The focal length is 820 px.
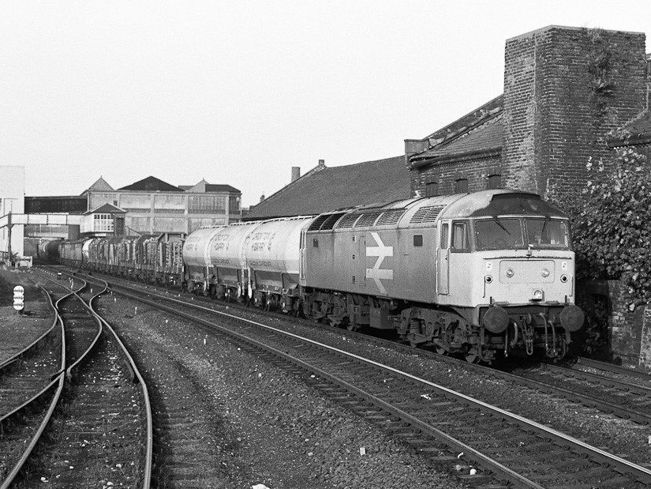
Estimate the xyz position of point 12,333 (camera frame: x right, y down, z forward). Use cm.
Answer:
(-880, 251, 2332)

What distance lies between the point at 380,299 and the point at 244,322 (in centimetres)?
666

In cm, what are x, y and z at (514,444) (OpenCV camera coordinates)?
(221, 233, 958)

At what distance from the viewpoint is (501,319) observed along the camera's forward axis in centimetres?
1443

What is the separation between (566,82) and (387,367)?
10.7 metres

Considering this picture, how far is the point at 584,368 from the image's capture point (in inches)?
630

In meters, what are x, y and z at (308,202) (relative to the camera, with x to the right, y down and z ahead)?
(-1.12, -2.70, 53.29)

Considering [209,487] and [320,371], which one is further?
[320,371]

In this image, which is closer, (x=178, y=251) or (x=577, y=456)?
(x=577, y=456)

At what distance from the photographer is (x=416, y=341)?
17701 millimetres

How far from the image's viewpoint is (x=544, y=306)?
15.1 metres

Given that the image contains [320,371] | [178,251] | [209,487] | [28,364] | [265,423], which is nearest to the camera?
[209,487]

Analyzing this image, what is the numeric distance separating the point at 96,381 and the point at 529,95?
13471mm

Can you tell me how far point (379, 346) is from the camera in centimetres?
1895

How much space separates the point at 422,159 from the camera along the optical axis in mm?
27995

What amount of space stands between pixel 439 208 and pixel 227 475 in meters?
8.52

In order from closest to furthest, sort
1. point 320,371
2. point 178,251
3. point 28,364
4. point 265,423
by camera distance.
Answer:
point 265,423
point 320,371
point 28,364
point 178,251

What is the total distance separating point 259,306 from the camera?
32250 millimetres

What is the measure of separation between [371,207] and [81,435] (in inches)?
424

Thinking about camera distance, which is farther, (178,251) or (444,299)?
(178,251)

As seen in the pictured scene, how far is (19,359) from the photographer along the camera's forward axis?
17720 millimetres

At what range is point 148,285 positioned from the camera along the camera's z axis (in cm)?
4979

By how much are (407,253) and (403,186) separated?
27.8 m
